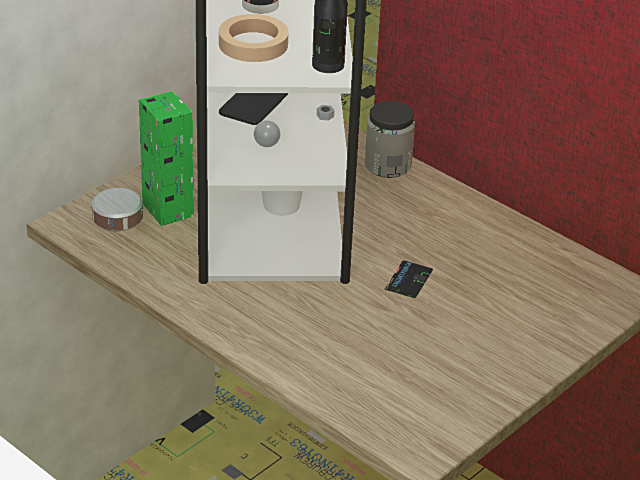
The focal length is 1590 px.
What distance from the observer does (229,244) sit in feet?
8.611

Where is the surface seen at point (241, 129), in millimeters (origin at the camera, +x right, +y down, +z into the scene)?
(-127, -179, 2580)

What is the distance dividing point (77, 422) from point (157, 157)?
954mm

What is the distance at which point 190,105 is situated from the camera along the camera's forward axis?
10.441 ft

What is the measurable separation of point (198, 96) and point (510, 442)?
143.3 cm

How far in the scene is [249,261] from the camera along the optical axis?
8.496ft

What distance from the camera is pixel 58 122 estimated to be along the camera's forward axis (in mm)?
2921

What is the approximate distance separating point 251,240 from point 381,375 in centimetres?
37.7

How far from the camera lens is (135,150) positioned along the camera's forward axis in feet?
10.226

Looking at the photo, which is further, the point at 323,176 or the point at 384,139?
the point at 384,139

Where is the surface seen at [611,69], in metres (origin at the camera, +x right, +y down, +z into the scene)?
(0.520, -0.304, 2.842)

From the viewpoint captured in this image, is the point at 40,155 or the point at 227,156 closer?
the point at 227,156

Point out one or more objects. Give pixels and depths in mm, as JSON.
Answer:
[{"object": "card", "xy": [409, 279], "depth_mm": 2582}, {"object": "box", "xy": [167, 157], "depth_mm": 2601}]

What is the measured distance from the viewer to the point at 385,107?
2788mm

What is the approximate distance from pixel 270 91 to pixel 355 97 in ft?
0.414

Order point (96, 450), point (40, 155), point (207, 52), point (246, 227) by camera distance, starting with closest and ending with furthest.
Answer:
point (207, 52), point (246, 227), point (40, 155), point (96, 450)

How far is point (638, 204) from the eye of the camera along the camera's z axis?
2.933 metres

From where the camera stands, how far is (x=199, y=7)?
2258 mm
